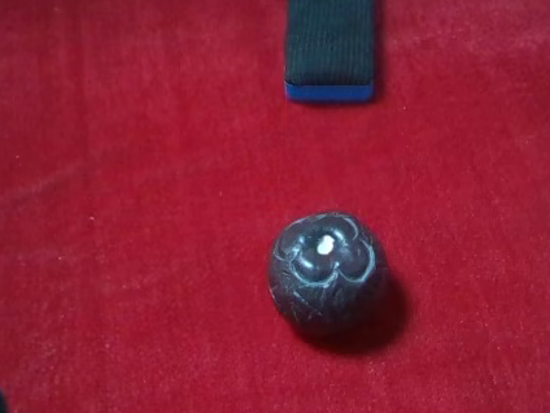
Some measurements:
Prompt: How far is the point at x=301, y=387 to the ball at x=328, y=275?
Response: It's about 62 millimeters.

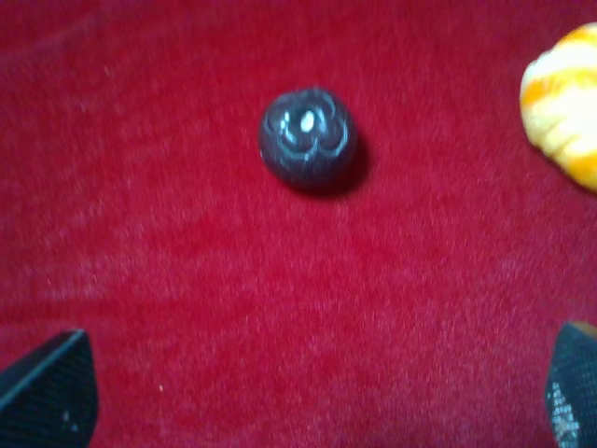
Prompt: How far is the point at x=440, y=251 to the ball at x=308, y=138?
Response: It's about 114 millimeters.

